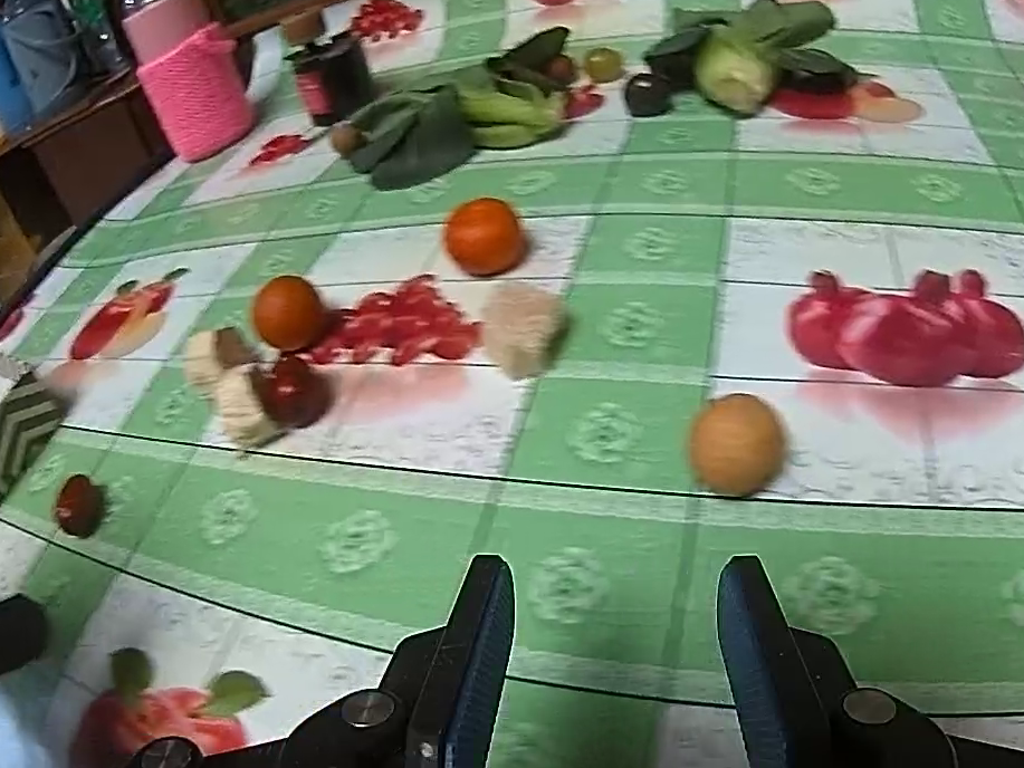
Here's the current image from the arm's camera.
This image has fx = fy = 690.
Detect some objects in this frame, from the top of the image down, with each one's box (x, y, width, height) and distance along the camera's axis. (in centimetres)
1. pink knitted bottle holder: [137, 23, 119, 139], 44.1 cm
2. green leafy vegetable: [500, 27, 70, 46], 39.8 cm
3. green leafy vegetable: [366, 84, 110, 106], 35.0 cm
4. beige mushroom chunk: [481, 280, 85, 100], 22.6 cm
5. beige mushroom chunk: [212, 365, 69, 84], 21.7 cm
6. light brown round ball: [688, 393, 99, 104], 17.5 cm

